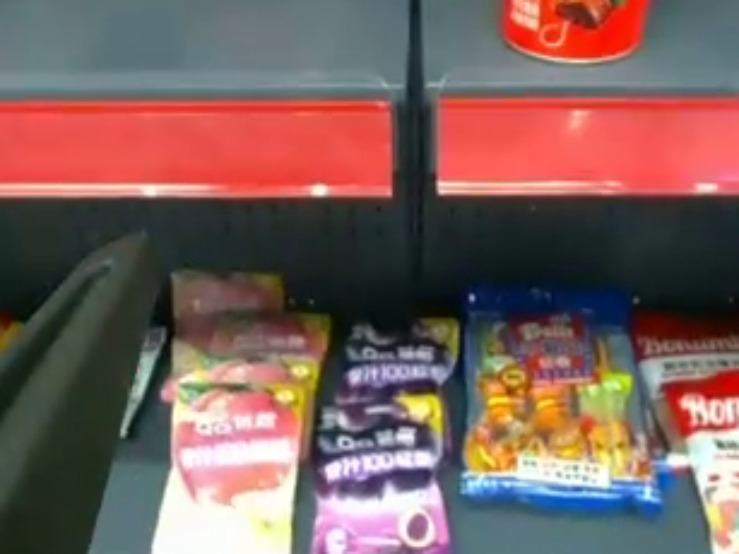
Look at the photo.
I'm trying to figure out if the surface at (x=487, y=434) or the surface at (x=179, y=360) is closer to the camera. Which?
surface at (x=487, y=434)
At what distance from the camera does the surface at (x=451, y=458) appear, in centimetres? Number only.
66.3
From the camera's point of view, how much farther is the surface at (x=444, y=550) than the surface at (x=126, y=37), in centimetres? Number only.
22.2
How far is the surface at (x=179, y=360) from the surface at (x=497, y=384), in centimetres? Number only.
29.9
Tell me the distance between the surface at (x=487, y=434) and the surface at (x=451, y=458). Measure in centimetres. Number only.
4.1
What distance is the surface at (x=497, y=384) from the camera at, in centimetres? Number only.
68.5
